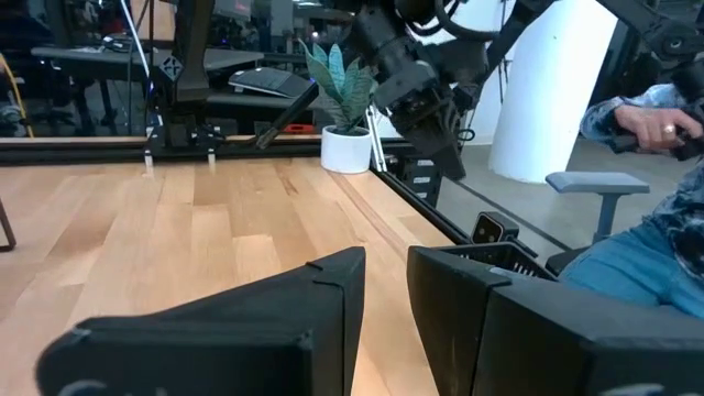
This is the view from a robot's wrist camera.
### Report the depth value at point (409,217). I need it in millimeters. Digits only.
555

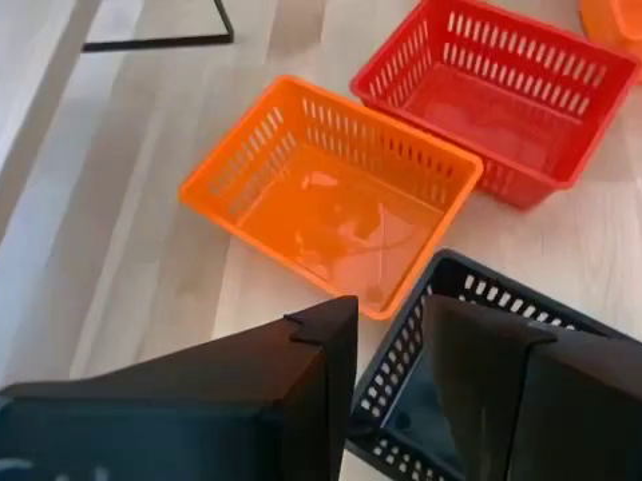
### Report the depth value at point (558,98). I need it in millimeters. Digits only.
307

